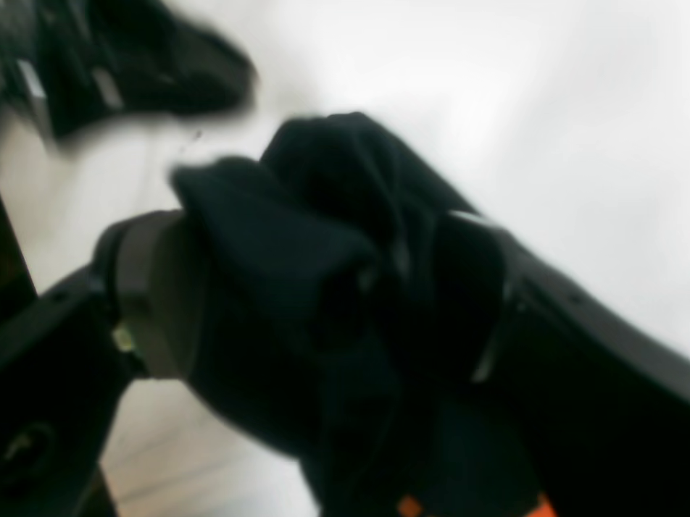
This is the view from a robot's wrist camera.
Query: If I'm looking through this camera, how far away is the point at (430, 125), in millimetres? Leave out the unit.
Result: 244
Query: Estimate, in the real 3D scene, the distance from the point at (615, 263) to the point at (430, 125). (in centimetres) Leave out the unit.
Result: 12.3
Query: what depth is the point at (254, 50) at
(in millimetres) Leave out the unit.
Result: 295
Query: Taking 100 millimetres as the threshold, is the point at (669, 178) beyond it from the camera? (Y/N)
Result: Y
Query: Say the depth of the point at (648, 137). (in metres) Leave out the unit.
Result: 0.210
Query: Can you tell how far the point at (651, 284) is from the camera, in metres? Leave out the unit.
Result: 0.201
